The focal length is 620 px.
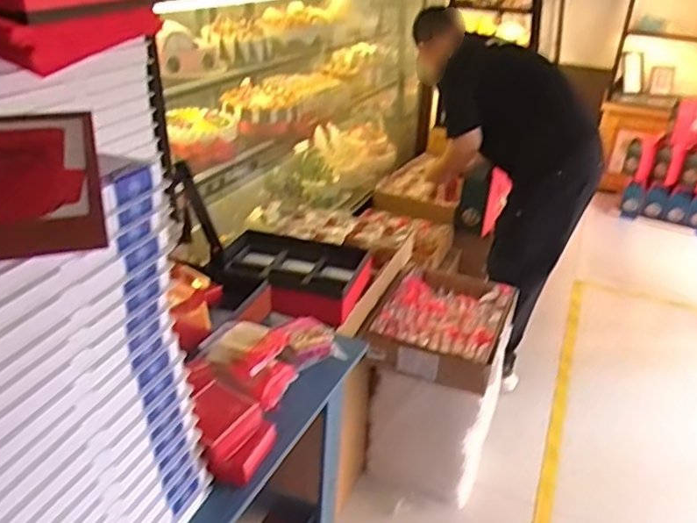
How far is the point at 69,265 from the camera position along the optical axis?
0.567m

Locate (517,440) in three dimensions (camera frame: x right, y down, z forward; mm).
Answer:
(555, 585, 2029)

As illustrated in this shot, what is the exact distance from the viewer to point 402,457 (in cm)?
173.4

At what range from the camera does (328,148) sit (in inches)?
104.02

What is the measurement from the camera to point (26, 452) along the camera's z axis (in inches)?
22.37

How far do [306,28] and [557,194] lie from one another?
3.343ft

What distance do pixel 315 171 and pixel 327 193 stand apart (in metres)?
0.113

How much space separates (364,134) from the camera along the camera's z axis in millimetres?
2904

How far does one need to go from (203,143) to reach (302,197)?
0.610 meters

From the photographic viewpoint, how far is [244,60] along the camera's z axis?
1.891 metres

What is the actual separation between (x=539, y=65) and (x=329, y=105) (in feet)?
2.507

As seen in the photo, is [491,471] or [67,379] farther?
[491,471]

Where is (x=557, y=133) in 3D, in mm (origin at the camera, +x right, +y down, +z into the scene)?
(642, -392, 1904)

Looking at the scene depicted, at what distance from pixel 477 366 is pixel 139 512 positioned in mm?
888

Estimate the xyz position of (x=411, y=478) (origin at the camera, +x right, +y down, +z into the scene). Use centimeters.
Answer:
(17.8, 61.1, 173.8)

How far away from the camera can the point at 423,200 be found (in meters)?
2.609

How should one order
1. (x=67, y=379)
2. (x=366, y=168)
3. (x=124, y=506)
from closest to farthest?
(x=67, y=379) → (x=124, y=506) → (x=366, y=168)

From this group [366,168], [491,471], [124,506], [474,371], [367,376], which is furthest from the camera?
[366,168]

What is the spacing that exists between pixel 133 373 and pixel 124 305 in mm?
90

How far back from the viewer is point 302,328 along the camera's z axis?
116.8 centimetres

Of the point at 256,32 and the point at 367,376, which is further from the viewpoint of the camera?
the point at 256,32

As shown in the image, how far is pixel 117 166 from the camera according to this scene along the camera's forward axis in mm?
666

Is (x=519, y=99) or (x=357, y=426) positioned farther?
(x=519, y=99)
